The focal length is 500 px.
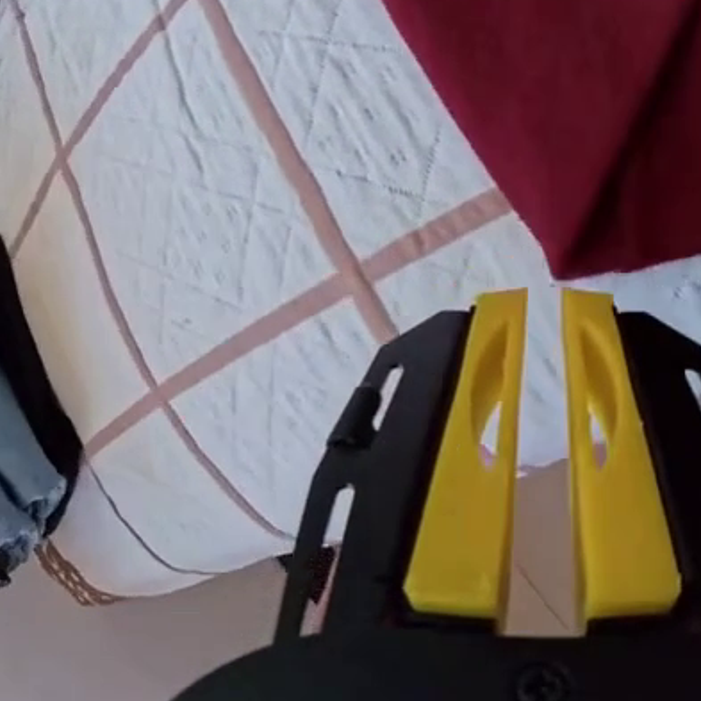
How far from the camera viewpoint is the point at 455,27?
15.2 centimetres

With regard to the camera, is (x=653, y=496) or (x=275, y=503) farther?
(x=275, y=503)

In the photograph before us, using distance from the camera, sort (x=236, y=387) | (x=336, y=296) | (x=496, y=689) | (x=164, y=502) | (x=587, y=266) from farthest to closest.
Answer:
(x=164, y=502) > (x=236, y=387) > (x=336, y=296) > (x=587, y=266) > (x=496, y=689)

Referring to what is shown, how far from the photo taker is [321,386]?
25.5 centimetres

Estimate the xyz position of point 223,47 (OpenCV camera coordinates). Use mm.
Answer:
(-72, -143, 222)

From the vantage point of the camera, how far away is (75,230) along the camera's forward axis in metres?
0.334

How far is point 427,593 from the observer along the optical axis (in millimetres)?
65

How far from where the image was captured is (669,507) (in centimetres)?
6.3

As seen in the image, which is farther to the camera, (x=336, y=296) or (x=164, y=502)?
(x=164, y=502)

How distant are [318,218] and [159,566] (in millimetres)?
395

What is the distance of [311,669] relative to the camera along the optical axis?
56 millimetres

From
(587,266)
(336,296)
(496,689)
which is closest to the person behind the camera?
(496,689)

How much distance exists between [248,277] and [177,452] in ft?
0.505

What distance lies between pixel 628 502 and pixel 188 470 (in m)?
0.325

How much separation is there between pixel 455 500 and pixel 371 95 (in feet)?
0.563

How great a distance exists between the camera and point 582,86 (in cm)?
13.7

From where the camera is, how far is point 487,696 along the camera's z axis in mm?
48

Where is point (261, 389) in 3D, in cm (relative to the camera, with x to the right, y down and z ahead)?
(-4.9, 2.1, 27.7)

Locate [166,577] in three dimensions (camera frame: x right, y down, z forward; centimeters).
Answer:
(-19.5, 22.1, 47.5)

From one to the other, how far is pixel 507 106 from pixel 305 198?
101mm

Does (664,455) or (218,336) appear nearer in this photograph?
(664,455)

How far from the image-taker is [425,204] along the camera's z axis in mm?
195

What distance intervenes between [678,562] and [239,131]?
241mm
